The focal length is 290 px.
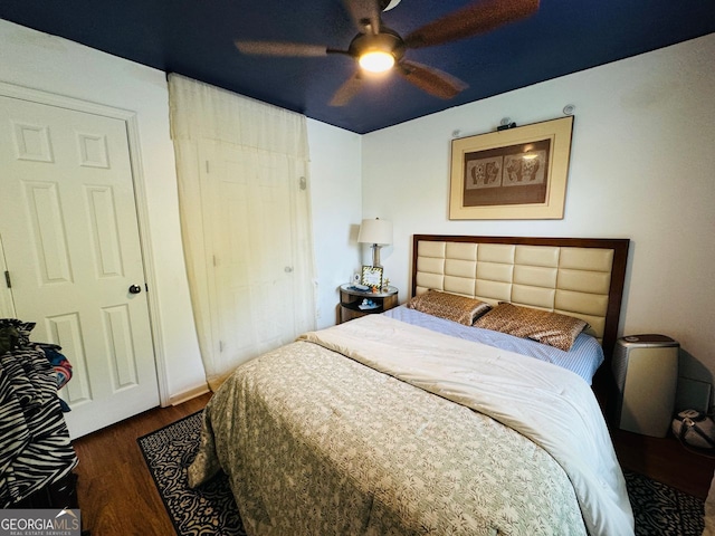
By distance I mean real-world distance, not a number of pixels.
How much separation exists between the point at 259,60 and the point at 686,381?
11.6 ft

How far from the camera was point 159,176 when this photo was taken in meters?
2.12

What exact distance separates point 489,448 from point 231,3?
228 centimetres

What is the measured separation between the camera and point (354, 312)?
10.3ft

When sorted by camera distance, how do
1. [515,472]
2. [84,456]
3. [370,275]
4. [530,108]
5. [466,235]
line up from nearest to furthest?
[515,472] < [84,456] < [530,108] < [466,235] < [370,275]

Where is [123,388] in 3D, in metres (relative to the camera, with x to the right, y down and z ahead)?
(-1.70, 0.87, 2.11)

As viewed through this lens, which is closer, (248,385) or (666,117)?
(248,385)

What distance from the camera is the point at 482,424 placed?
112 cm

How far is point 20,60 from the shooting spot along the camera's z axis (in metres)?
1.61

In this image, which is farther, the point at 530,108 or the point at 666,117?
the point at 530,108

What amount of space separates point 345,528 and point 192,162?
2422mm

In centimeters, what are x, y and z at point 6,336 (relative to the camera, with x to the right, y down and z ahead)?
(-149, 29, 123)

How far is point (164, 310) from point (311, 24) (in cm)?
217

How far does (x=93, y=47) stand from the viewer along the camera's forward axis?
181cm

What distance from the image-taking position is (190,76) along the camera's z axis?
2.16 meters

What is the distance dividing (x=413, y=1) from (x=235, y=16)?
0.94 m

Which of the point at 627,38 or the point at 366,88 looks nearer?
the point at 627,38

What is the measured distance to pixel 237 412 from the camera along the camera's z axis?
4.81 feet

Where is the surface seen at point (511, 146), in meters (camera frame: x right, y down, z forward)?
(1.27, -1.00, 2.40)

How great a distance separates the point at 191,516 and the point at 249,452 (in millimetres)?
511

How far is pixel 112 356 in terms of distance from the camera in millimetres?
2039

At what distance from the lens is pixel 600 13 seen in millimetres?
1516

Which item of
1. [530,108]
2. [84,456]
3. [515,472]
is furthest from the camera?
[530,108]
